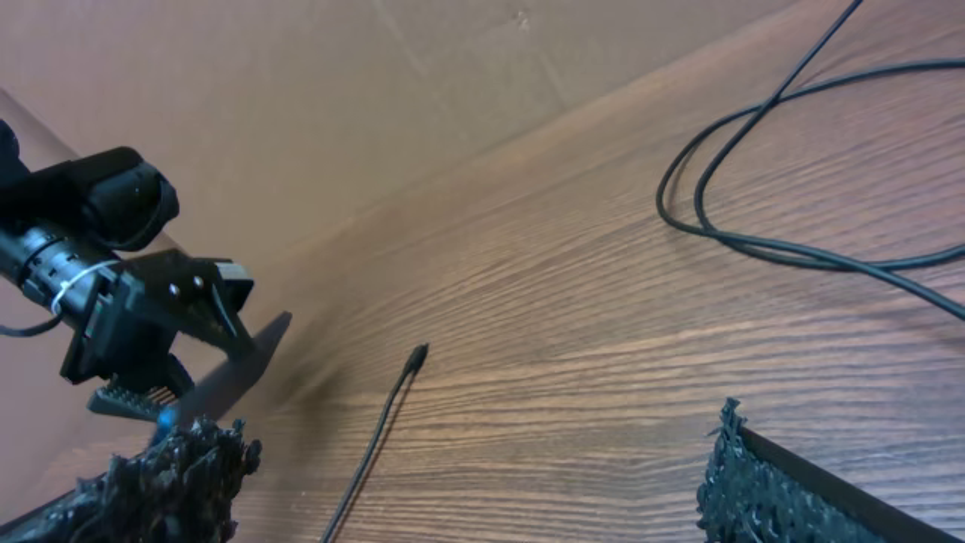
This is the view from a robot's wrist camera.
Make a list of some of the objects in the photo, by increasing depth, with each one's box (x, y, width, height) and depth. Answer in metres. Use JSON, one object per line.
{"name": "black cable", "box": [656, 0, 309, 320], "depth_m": 0.274}
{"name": "black cable", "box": [320, 344, 108, 199], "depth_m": 0.392}

